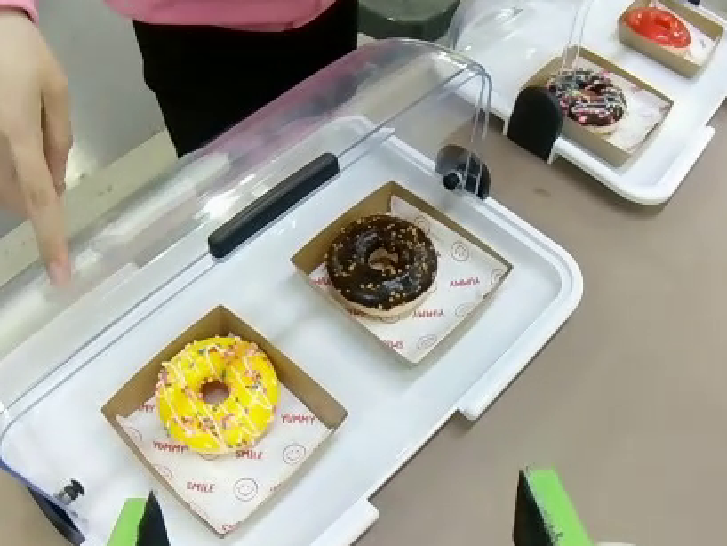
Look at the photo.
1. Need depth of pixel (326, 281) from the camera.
Depth: 54.9 centimetres.
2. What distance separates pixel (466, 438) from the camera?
48.6 centimetres.
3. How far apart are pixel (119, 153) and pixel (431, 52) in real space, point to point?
Straight line: 174.4 centimetres.
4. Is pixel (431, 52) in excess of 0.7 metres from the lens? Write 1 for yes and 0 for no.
0
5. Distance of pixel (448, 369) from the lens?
The camera is 51.2 centimetres from pixel (448, 369).
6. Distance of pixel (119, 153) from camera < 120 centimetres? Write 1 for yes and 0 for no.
0
